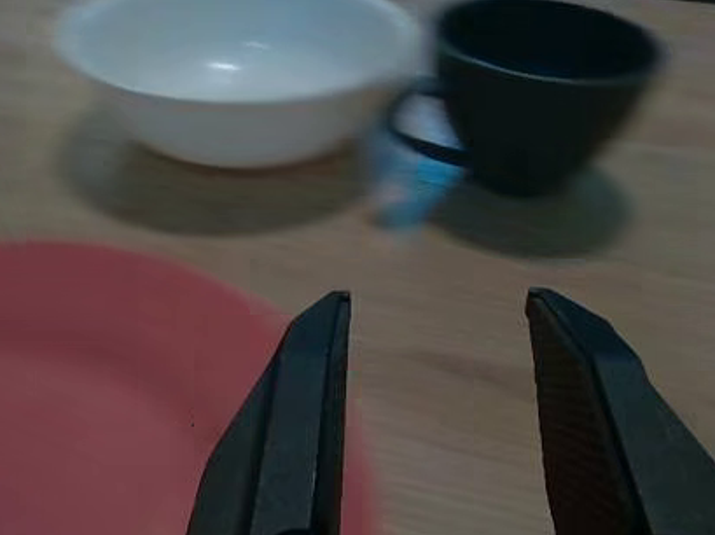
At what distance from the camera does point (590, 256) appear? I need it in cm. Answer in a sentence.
The distance between the lens and point (590, 256) is 28.9 centimeters.
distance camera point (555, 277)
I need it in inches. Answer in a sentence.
The distance from the camera to point (555, 277) is 11.0 inches.
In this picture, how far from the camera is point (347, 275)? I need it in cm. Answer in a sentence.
Looking through the camera, point (347, 275) is about 27.2 centimeters away.
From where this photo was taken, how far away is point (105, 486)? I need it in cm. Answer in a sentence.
The distance between the lens and point (105, 486) is 19.9 centimeters.
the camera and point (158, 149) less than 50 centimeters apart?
yep
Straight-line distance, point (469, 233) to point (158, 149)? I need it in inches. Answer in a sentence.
The real-world distance between point (469, 233) and point (158, 149) is approximately 5.5 inches.
